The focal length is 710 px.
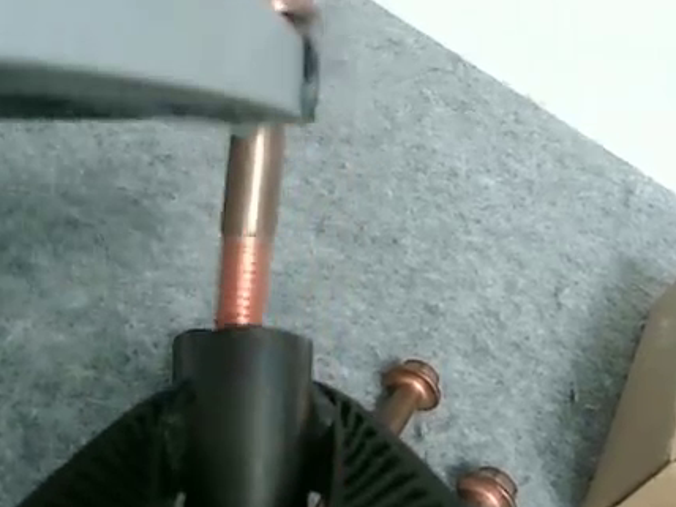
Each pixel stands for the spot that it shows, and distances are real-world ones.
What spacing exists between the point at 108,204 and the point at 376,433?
0.201 metres

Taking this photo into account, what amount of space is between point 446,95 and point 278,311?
22.8cm

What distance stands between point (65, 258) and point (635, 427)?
21.0 centimetres

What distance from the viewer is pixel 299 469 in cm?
10.7

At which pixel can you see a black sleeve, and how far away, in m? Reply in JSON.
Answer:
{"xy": [240, 438], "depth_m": 0.104}

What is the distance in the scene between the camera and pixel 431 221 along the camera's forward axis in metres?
0.344

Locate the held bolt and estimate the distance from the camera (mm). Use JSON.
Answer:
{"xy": [248, 225], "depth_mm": 126}

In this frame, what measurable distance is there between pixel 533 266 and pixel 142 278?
18.5 centimetres

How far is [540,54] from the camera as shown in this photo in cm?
46.2

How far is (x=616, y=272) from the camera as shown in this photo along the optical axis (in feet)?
1.190

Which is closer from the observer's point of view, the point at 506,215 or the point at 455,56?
the point at 506,215

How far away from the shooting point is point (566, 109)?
1.529 feet

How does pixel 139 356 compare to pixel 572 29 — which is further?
pixel 572 29

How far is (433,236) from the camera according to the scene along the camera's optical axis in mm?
336

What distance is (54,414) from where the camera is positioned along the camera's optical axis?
209mm

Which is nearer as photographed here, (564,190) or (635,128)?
(564,190)

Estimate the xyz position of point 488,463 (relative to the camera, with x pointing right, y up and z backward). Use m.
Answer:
(0.052, -0.073, -0.251)

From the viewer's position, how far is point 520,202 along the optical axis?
0.382 metres

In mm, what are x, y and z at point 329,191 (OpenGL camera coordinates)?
(-4, 29, -334)
